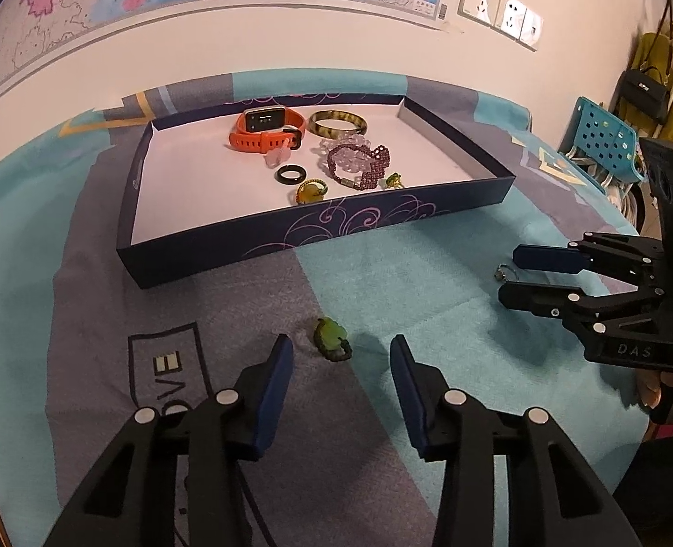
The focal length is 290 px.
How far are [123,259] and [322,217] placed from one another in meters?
0.110

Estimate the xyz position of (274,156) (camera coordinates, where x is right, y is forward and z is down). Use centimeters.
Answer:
(-5.1, 21.6, -9.5)

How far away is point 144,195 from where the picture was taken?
180mm

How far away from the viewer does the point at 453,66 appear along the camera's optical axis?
0.368 metres

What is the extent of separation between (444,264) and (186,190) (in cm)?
19.0

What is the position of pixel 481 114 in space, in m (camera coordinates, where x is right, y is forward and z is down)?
(0.279, 0.442, -0.308)

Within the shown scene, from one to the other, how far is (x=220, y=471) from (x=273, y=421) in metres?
0.034

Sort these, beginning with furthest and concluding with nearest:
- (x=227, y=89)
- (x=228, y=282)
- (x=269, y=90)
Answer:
(x=269, y=90)
(x=227, y=89)
(x=228, y=282)

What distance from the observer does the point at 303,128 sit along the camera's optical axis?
236 millimetres

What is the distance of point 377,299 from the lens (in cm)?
15.2

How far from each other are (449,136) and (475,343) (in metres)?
0.229

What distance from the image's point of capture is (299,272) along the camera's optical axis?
0.514ft

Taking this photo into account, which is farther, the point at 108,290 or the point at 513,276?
the point at 513,276

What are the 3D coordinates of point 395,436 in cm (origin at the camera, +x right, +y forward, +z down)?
(2.5, 10.8, 7.0)

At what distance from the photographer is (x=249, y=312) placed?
0.451ft

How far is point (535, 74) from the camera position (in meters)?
0.413

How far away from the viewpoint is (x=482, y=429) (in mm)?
60

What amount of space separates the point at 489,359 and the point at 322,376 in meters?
0.090

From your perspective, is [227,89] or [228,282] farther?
[227,89]

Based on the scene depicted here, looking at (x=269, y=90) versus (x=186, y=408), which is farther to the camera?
(x=269, y=90)

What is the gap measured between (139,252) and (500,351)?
0.647 feet

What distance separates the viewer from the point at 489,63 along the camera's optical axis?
1.234 feet

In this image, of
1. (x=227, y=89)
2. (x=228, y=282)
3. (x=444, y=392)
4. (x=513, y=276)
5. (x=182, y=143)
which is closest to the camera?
(x=444, y=392)
